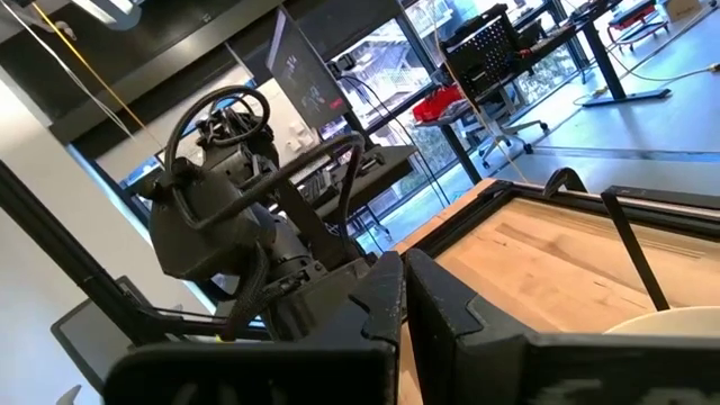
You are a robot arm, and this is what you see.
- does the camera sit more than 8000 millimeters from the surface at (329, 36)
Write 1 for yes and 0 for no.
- 0
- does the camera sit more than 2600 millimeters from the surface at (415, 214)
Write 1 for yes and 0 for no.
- 1
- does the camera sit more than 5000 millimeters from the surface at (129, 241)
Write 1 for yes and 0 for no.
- 0
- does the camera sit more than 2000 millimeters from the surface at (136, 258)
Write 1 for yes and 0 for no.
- 1
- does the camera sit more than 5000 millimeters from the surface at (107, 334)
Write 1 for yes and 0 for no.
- 0
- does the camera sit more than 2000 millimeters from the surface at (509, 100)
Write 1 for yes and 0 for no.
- 1
